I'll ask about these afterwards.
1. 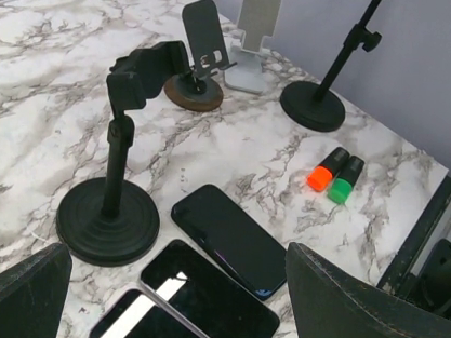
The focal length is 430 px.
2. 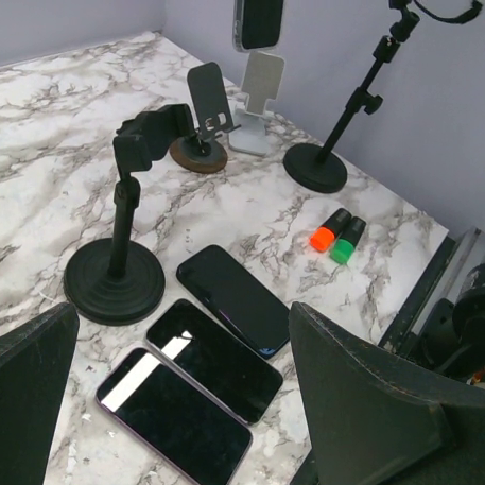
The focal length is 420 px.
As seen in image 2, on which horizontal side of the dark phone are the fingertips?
right
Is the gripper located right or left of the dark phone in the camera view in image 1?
right
